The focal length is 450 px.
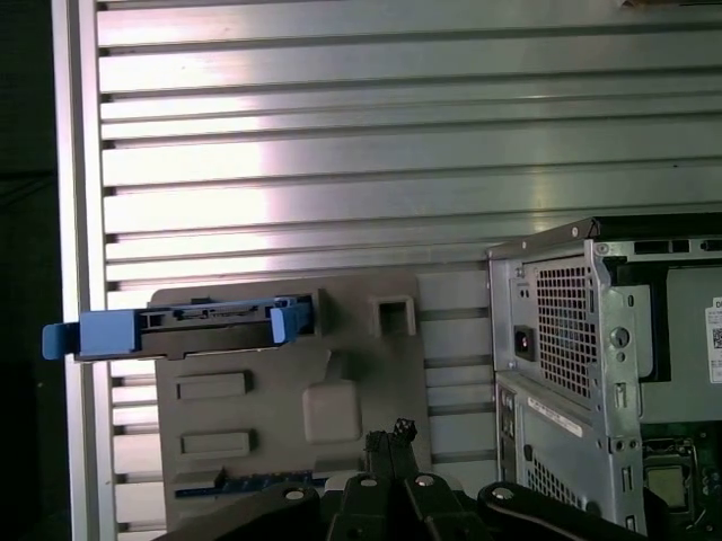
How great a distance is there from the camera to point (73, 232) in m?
0.37

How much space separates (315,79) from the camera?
0.38 metres

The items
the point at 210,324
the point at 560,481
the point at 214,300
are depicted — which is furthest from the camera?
the point at 214,300

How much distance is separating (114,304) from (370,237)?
8.70 inches

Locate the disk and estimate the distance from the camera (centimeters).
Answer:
(209,327), 21.6 centimeters

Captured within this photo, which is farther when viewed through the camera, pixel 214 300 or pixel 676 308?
pixel 214 300

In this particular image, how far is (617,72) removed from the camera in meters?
0.39

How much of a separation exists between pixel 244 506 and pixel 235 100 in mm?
351

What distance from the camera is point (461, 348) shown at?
0.37m

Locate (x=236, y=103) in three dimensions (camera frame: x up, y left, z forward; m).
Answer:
(0.146, 0.106, 0.376)

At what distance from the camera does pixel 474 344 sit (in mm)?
373

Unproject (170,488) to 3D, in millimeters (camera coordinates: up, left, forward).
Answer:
(-172, 154, 357)

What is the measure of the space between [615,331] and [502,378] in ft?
0.50

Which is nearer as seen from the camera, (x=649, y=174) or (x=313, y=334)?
(x=313, y=334)

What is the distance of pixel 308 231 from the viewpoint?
0.38 meters

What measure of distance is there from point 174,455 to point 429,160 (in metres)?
0.32

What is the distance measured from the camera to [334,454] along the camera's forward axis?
1.188 feet

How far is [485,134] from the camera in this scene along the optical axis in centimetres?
38.0
